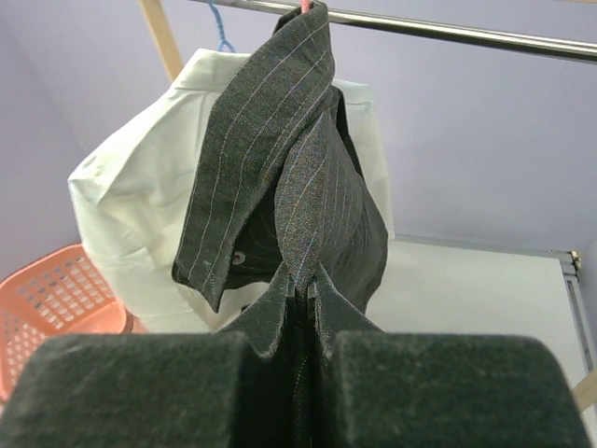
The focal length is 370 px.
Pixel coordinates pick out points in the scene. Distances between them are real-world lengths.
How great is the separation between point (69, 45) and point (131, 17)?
0.184m

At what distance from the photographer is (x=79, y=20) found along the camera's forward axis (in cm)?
69.6

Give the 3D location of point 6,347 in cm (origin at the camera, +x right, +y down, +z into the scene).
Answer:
(-49.3, 19.6, 59.7)

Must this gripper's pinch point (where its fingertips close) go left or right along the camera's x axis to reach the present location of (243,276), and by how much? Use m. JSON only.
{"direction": "left", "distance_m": 0.031}

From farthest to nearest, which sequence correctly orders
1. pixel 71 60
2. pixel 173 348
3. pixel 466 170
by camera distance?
1. pixel 71 60
2. pixel 466 170
3. pixel 173 348

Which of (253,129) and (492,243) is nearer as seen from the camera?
(253,129)

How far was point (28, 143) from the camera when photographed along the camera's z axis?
815 millimetres

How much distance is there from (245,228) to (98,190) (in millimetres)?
305

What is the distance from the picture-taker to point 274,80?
147mm

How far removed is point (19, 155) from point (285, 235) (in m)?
0.931

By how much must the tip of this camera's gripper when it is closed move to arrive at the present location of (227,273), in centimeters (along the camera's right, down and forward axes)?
(-3.8, 0.6, 3.3)

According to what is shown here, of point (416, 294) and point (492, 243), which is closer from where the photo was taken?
point (416, 294)

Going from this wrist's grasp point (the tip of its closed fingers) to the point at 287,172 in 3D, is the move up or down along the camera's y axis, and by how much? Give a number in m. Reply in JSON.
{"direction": "up", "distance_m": 0.038}

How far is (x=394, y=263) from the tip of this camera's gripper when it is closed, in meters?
0.689

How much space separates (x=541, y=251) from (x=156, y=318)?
785mm

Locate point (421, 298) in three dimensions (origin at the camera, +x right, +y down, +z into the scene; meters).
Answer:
(0.235, 0.140, 0.739)

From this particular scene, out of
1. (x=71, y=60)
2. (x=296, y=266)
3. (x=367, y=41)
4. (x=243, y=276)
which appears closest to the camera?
(x=296, y=266)

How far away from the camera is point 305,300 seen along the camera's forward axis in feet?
0.337

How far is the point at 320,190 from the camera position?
13.7 centimetres

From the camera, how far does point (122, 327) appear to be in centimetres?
56.8

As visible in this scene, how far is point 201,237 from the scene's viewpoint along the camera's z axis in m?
0.183

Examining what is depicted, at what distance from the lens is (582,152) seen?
626 mm

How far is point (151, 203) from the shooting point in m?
0.454

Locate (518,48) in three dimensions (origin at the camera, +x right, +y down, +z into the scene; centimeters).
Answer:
(13.1, -11.1, 22.1)

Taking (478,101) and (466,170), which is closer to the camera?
(478,101)

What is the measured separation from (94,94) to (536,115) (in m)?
0.895
